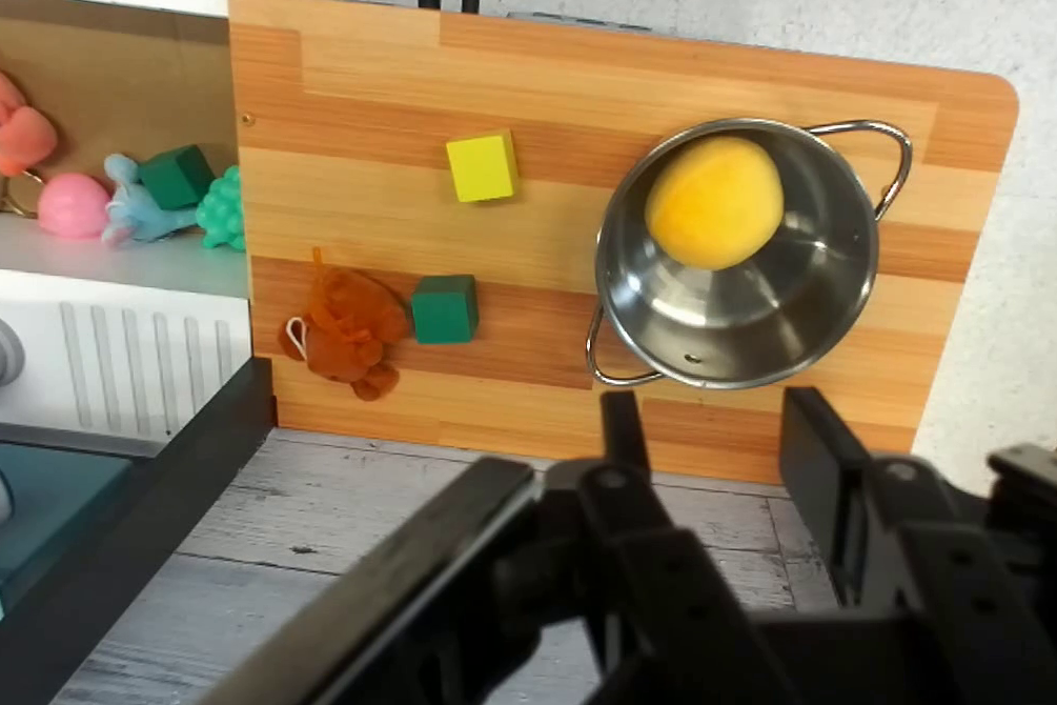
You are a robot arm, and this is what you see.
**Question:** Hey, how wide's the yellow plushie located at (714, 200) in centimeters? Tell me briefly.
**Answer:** I'd estimate 6.4 centimeters.

